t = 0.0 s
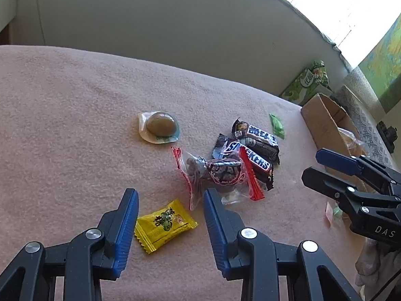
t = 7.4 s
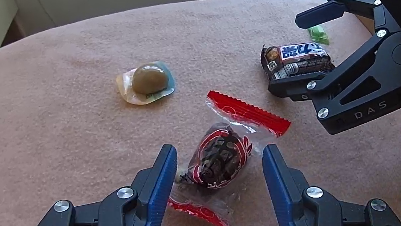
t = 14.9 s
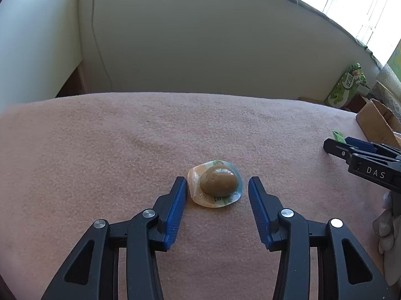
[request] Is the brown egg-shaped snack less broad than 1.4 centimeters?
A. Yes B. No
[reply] B
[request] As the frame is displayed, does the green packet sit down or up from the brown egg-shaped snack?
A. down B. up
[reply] B
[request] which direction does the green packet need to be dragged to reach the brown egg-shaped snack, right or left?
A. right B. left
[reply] B
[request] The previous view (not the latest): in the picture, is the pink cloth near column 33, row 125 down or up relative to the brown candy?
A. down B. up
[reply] A
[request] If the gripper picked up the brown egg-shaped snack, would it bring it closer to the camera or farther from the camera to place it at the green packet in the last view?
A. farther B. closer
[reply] A
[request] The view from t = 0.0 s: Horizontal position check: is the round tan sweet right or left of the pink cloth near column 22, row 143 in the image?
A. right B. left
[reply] A
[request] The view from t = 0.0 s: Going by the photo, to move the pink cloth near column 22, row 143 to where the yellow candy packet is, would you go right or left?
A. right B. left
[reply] A
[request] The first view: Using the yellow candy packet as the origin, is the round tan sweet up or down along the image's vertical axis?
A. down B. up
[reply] B
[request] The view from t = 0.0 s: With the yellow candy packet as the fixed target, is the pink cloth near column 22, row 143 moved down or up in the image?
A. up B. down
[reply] B
